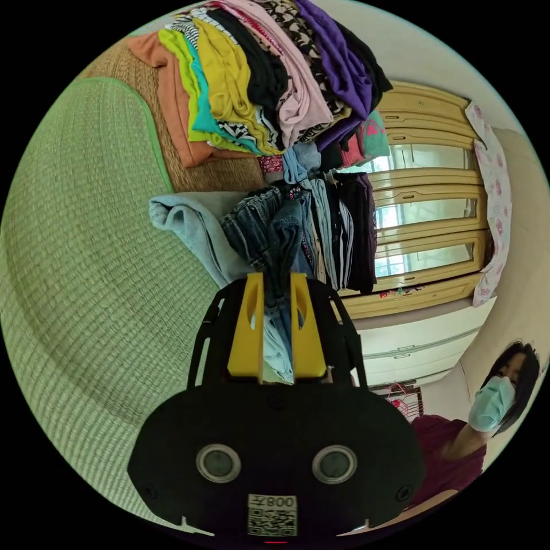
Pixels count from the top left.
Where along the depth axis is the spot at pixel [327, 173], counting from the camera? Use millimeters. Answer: 799 mm
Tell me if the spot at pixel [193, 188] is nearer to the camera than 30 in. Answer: Yes
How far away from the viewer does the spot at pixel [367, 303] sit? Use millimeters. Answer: 2199 mm
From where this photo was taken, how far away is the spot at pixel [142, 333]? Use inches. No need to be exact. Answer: 8 in
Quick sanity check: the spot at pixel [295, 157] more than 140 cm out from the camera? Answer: No
